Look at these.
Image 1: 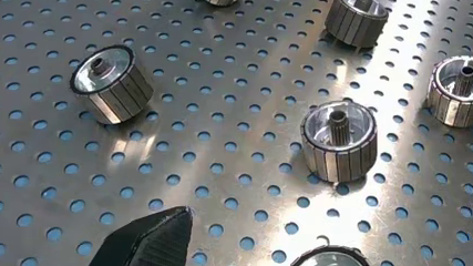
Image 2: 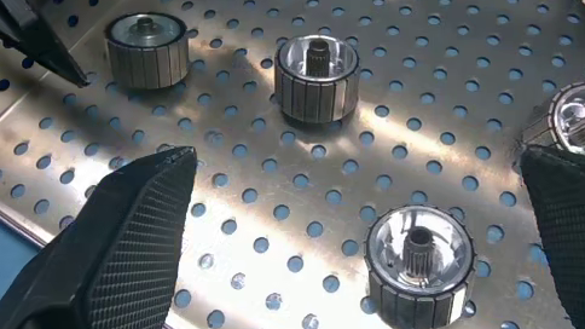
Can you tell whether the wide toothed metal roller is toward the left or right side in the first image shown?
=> Left.
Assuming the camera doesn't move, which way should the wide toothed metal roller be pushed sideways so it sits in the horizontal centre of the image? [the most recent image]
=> Right.
